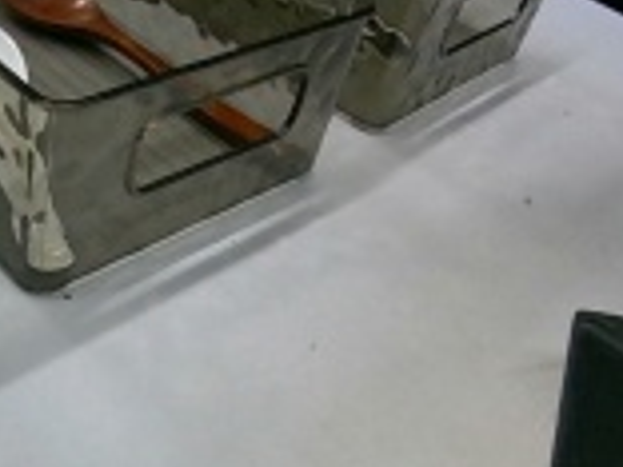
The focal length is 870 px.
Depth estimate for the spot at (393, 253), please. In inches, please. Depth: 14.0 in.
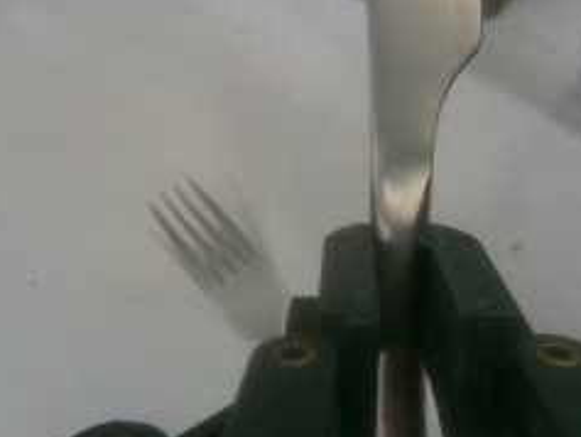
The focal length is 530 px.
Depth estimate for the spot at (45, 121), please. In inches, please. Depth: 9.8 in.
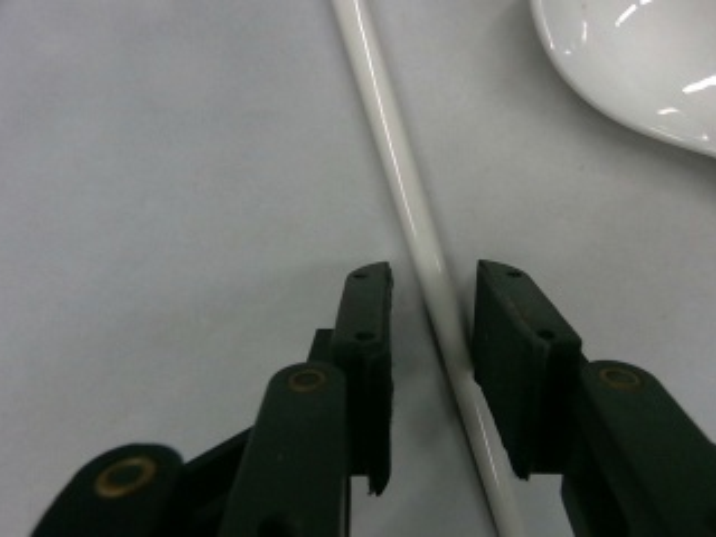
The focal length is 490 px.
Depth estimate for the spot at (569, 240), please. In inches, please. Depth: 4.3 in.
